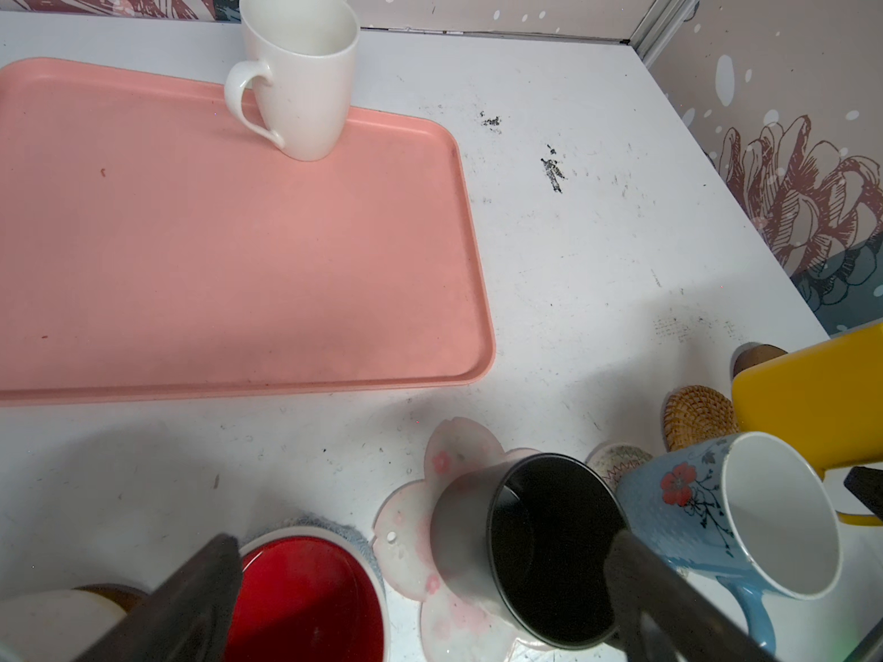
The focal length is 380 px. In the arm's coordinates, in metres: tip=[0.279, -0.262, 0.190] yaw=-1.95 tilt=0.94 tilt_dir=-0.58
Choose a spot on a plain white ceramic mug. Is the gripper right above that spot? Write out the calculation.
Plain white ceramic mug: pixel (300, 34)
Where the gripper would land: (344, 538)
Error right in the image ≈ -0.068 m
Error up in the image ≈ 0.339 m
Image right, in the arm's axes = (cos(yaw), sin(yaw)) = (cos(-1.95), sin(-1.95)) = (-0.370, -0.929)
Image up, in the arm's axes = (-sin(yaw), cos(yaw)) = (0.929, -0.370)
Move = error right * image right + error up * image up = -0.068 * (-0.370, -0.929) + 0.339 * (0.929, -0.370) = (0.340, -0.062) m
New position = tip + move = (0.279, -0.262) + (0.340, -0.062) = (0.619, -0.324) m
Length of the move = sqrt(0.340^2 + (-0.062)^2) = 0.346 m
Lined up (within 0.02 m)? 0.346 >= 0.02, so no
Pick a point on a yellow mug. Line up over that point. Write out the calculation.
Yellow mug: pixel (849, 398)
Where the gripper would land: (344, 538)
Error right in the image ≈ 0.303 m
Error up in the image ≈ 0.074 m
Image right, in the arm's axes = (cos(yaw), sin(yaw)) = (cos(-1.95), sin(-1.95)) = (-0.370, -0.929)
Image up, in the arm's axes = (-sin(yaw), cos(yaw)) = (0.929, -0.370)
Move = error right * image right + error up * image up = 0.303 * (-0.370, -0.929) + 0.074 * (0.929, -0.370) = (-0.043, -0.309) m
New position = tip + move = (0.279, -0.262) + (-0.043, -0.309) = (0.236, -0.571) m
Length of the move = sqrt((-0.043)^2 + (-0.309)^2) = 0.312 m
Lined up already (within 0.02 m)? 0.312 >= 0.02, so no
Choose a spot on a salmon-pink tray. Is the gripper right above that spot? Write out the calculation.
Salmon-pink tray: pixel (142, 258)
Where the gripper would land: (344, 538)
Error right in the image ≈ -0.159 m
Error up in the image ≈ 0.173 m
Image right, in the arm's axes = (cos(yaw), sin(yaw)) = (cos(-1.95), sin(-1.95)) = (-0.370, -0.929)
Image up, in the arm's axes = (-sin(yaw), cos(yaw)) = (0.929, -0.370)
Move = error right * image right + error up * image up = -0.159 * (-0.370, -0.929) + 0.173 * (0.929, -0.370) = (0.220, 0.084) m
New position = tip + move = (0.279, -0.262) + (0.220, 0.084) = (0.499, -0.178) m
Length of the move = sqrt(0.220^2 + 0.084^2) = 0.235 m
Lined up (within 0.02 m)? 0.235 >= 0.02, so no
